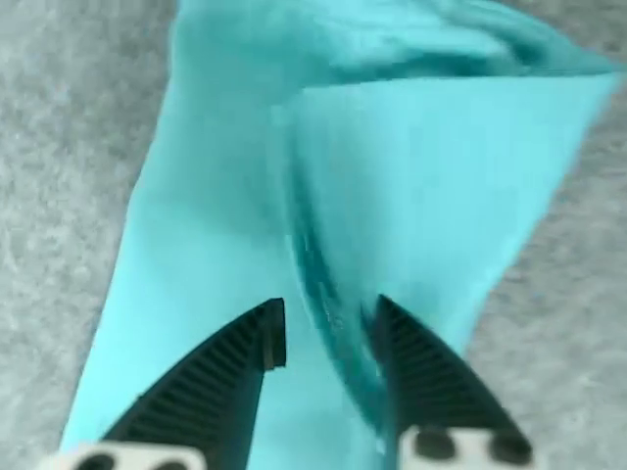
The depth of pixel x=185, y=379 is 9.6cm.
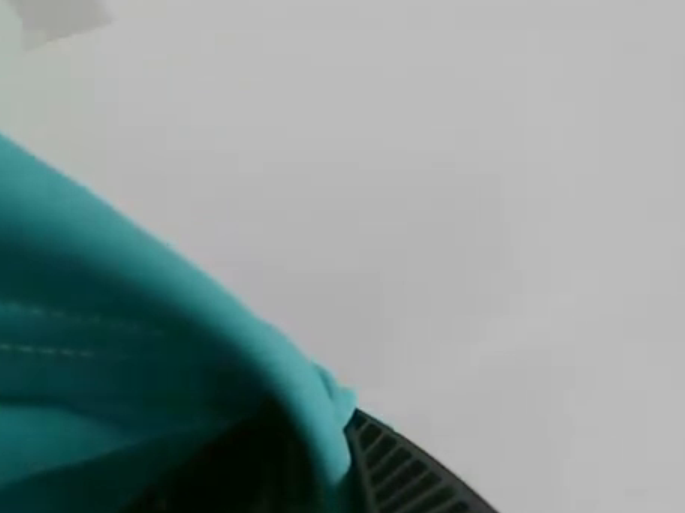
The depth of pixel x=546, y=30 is 42.5cm.
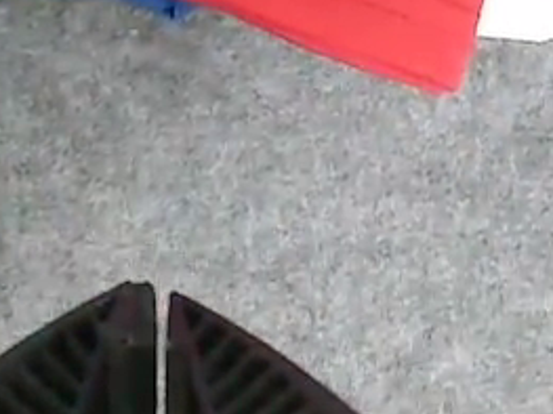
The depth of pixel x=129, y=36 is 24.7cm.
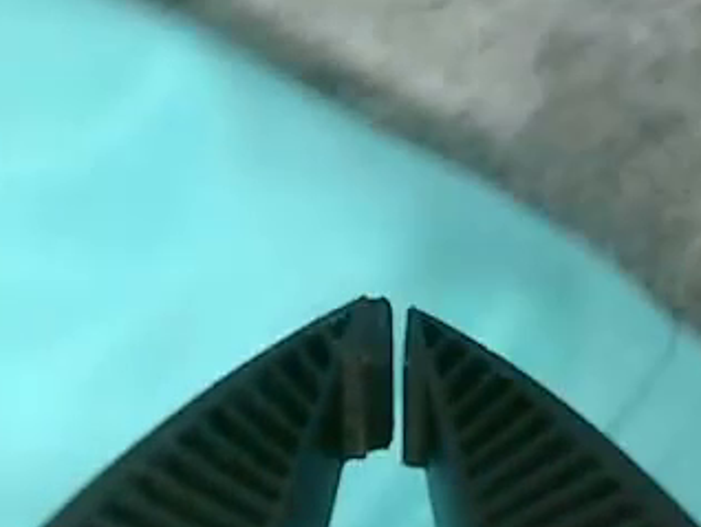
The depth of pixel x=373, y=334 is 12.5cm.
